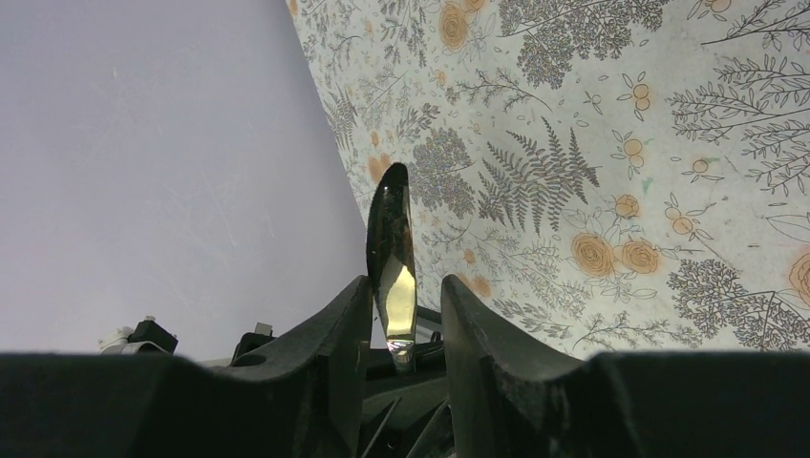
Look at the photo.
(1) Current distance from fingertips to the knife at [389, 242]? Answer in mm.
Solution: about 23 millimeters
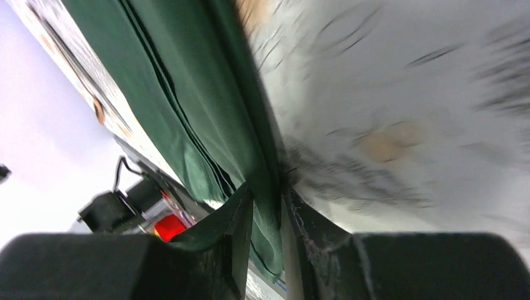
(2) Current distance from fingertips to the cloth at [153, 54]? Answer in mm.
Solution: about 104 millimeters
